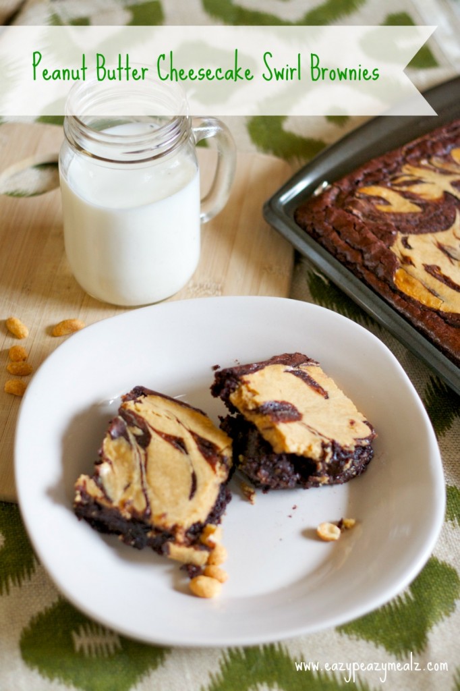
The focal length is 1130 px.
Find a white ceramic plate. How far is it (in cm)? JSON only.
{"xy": [253, 532], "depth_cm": 58.2}
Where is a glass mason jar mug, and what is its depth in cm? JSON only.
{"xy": [136, 189], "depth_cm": 63.0}
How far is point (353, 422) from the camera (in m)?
0.595
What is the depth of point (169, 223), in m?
0.644
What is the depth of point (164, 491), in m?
0.559
